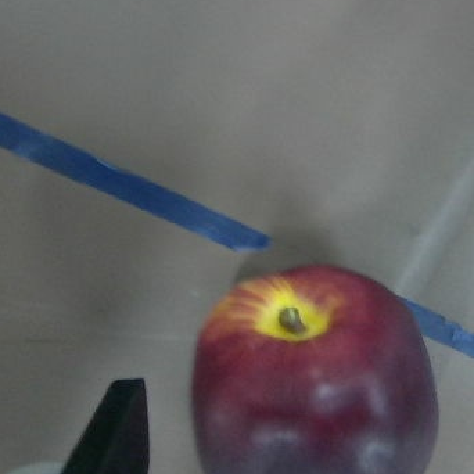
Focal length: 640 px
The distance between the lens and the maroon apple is 19.9 centimetres.
